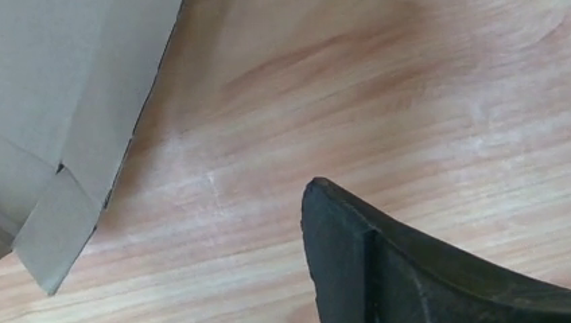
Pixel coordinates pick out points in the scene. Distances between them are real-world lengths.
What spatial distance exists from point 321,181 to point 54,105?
10.9 centimetres

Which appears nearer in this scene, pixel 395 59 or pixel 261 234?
pixel 395 59

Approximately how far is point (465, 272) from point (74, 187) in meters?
0.151

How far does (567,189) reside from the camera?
0.189m

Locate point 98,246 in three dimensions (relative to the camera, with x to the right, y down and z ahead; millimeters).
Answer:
(-72, 34, 218)

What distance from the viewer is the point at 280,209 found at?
0.203m

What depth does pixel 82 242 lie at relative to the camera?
191 mm

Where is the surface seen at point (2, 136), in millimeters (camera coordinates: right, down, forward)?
(-110, -9, 209)

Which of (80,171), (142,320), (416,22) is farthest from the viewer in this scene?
(142,320)

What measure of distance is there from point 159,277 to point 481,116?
12.4cm

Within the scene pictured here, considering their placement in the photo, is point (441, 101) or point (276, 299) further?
point (276, 299)

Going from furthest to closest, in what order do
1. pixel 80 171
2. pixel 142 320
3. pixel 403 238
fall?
1. pixel 142 320
2. pixel 80 171
3. pixel 403 238

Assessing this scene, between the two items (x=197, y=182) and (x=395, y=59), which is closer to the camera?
(x=395, y=59)

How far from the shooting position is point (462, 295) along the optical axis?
78 mm

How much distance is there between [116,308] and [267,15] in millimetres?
129

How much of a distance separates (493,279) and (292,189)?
0.116 metres

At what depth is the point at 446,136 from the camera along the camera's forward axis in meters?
0.188

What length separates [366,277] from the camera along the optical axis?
0.346ft

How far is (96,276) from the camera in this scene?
22.3 cm

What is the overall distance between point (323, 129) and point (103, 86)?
7.7cm

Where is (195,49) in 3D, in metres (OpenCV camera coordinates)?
(-0.030, -0.037, 0.189)

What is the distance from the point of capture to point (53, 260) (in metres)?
0.194

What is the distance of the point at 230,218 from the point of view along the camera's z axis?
0.207 m
